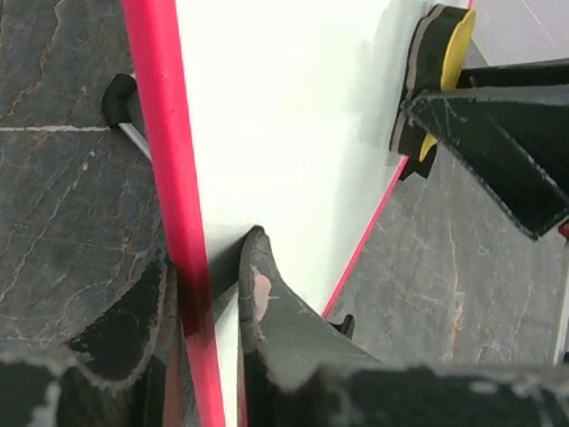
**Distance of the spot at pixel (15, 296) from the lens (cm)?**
approximately 20.1 centimetres

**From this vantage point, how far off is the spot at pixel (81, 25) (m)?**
approximately 0.242 metres

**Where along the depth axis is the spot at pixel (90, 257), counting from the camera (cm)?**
approximately 22.5 centimetres

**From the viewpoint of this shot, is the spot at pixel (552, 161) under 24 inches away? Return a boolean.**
true

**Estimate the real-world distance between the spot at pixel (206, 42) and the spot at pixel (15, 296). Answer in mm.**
approximately 151 millimetres

